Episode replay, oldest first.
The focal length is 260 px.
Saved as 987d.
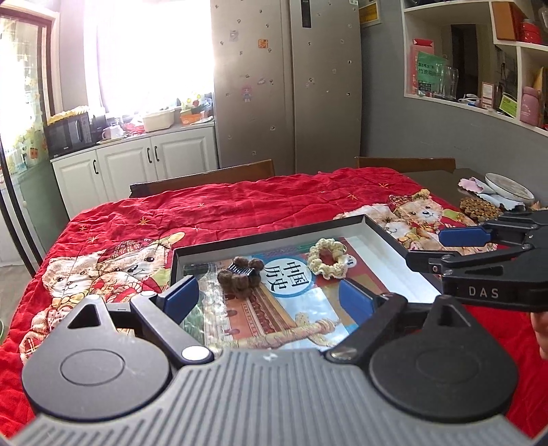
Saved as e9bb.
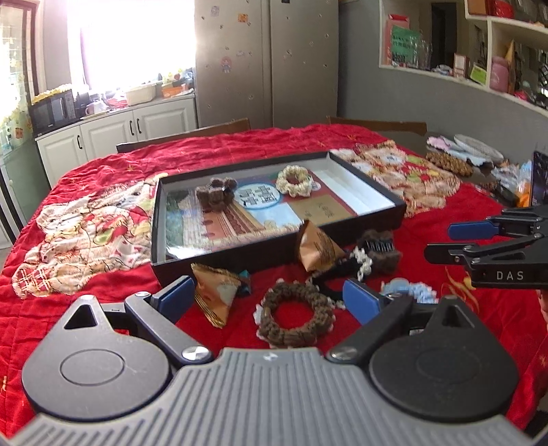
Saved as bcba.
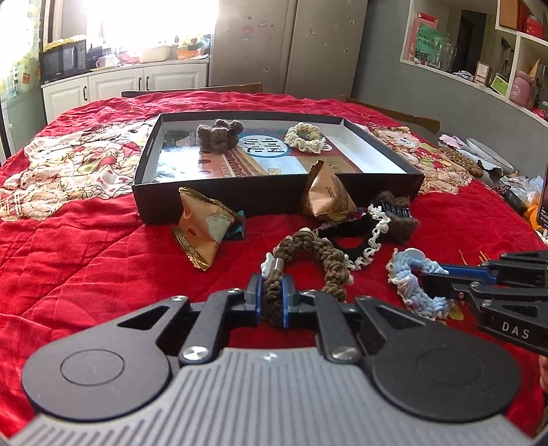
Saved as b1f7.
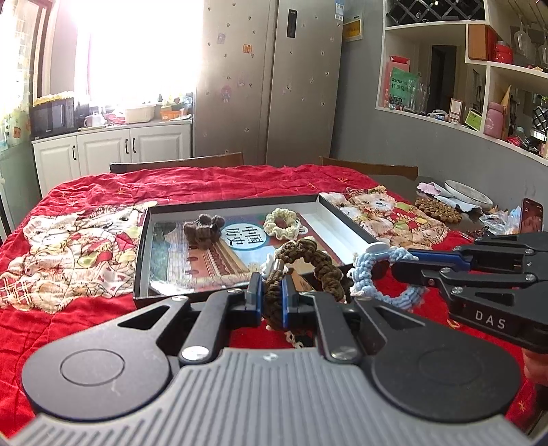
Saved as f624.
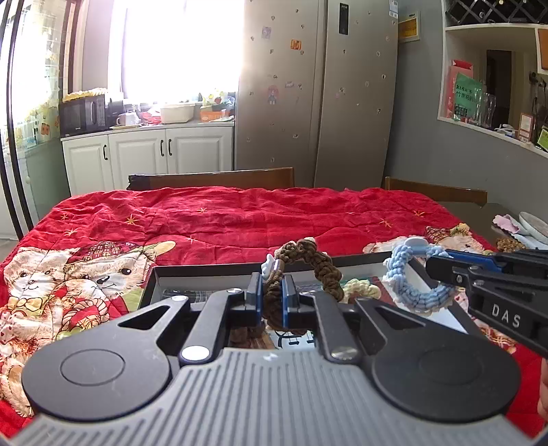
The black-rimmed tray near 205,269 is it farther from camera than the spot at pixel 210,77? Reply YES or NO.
NO

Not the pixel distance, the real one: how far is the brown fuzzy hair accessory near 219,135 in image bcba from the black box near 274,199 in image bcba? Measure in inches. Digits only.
5.2

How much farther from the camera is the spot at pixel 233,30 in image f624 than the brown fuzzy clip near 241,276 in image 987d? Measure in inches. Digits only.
52.4

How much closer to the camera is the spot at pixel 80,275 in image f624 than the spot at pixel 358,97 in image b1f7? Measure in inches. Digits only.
45.4

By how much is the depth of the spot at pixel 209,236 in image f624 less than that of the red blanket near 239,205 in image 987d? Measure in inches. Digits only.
5.7

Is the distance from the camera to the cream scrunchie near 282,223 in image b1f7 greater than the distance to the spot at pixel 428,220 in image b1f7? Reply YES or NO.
NO

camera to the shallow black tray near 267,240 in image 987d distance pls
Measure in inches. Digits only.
15.2

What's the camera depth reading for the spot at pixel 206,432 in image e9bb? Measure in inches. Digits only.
1.3

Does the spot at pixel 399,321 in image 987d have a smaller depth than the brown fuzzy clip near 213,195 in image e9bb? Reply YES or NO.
YES

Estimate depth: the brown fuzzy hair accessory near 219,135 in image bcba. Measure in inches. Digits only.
12.0

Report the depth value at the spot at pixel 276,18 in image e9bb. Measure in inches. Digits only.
45.2

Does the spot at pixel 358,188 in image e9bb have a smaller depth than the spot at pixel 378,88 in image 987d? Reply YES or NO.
YES

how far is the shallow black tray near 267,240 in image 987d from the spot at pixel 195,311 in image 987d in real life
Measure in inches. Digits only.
6.0

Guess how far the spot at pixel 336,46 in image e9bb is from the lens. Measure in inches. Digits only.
52.6

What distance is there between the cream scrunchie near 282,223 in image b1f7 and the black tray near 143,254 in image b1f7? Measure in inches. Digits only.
9.0

